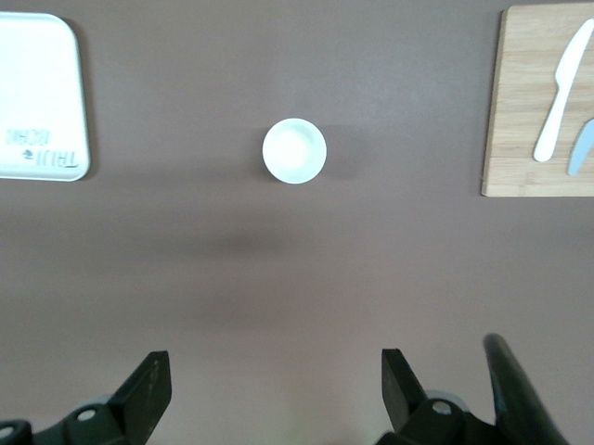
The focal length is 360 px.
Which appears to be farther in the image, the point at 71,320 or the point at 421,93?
the point at 71,320

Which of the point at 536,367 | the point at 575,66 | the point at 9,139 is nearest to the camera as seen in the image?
the point at 575,66

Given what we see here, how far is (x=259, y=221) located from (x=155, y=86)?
0.237 meters

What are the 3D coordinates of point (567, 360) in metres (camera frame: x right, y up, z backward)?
(0.433, -0.220, -0.573)

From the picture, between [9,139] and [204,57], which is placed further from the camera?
[9,139]

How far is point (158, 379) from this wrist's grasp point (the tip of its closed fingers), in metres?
0.051

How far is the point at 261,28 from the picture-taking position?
0.468 meters

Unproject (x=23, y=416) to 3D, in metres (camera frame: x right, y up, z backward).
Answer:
(-0.508, -0.356, -0.658)

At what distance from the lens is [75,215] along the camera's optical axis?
55.0 cm

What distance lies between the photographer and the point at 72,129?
513mm

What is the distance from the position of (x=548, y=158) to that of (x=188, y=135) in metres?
0.496

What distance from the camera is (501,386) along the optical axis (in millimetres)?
116

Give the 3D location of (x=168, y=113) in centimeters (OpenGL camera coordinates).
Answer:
(-18.4, 15.6, -50.3)

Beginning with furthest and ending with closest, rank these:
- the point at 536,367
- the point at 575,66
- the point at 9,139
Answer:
the point at 536,367
the point at 9,139
the point at 575,66

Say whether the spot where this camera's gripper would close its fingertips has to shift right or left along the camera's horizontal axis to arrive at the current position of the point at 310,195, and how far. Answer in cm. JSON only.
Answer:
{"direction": "right", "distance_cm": 2.7}

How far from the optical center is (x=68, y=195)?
54.2 cm

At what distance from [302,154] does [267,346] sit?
332 mm

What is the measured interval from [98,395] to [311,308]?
16.59 inches

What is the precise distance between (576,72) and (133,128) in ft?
1.949

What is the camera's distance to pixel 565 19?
1.430 ft

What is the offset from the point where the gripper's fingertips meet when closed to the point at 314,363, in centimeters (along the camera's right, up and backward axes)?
(3.6, -17.4, -43.4)

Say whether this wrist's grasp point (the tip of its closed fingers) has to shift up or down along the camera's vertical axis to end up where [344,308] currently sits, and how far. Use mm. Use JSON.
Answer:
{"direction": "down", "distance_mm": 74}

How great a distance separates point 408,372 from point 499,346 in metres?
0.041

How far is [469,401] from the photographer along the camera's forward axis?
603 mm

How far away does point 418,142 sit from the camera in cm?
49.6

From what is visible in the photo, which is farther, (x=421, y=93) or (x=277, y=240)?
(x=277, y=240)

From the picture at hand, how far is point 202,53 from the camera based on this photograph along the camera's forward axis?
0.480 metres
